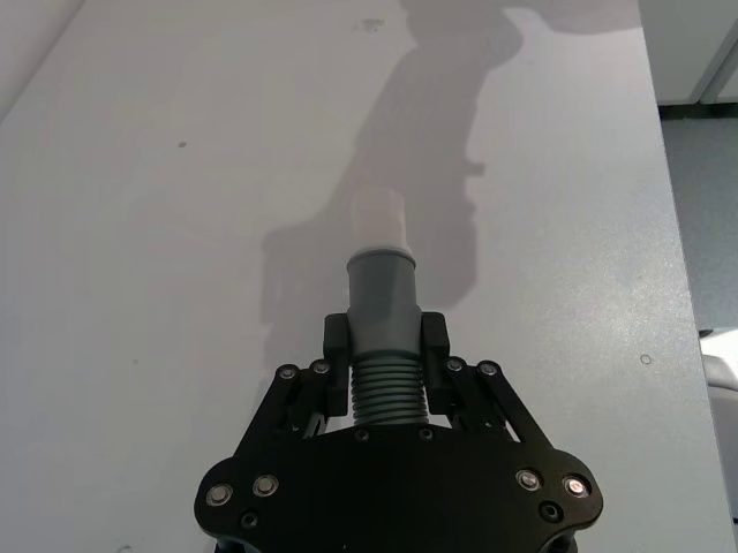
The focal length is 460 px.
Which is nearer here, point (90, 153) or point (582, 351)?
point (582, 351)

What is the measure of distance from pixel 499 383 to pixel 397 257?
0.06m

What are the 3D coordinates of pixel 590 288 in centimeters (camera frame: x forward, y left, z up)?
(23.7, -11.7, -0.6)

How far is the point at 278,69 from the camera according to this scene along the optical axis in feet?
1.17

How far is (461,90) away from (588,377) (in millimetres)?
213

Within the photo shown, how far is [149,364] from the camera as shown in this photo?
232mm

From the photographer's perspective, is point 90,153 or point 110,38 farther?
point 110,38

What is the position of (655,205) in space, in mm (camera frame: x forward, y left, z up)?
(257, -164, 41)

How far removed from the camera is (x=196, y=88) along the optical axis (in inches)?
14.01

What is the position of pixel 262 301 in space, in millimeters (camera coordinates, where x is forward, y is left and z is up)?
(251, 58, -13)

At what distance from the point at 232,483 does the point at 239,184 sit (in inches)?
8.98

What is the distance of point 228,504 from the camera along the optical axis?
0.321 ft

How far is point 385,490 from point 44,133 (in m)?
0.37

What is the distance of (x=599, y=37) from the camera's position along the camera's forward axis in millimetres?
333

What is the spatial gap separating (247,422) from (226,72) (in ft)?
0.93

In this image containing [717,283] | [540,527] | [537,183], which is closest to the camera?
[540,527]

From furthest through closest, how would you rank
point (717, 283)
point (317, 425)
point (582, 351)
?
point (717, 283) → point (582, 351) → point (317, 425)

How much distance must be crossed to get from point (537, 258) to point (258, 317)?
156mm

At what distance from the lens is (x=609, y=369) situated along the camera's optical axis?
0.21 meters

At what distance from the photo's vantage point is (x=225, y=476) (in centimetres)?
10.5

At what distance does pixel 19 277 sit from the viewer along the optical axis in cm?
25.9

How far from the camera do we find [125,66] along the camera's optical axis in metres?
0.38

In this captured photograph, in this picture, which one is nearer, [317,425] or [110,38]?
[317,425]
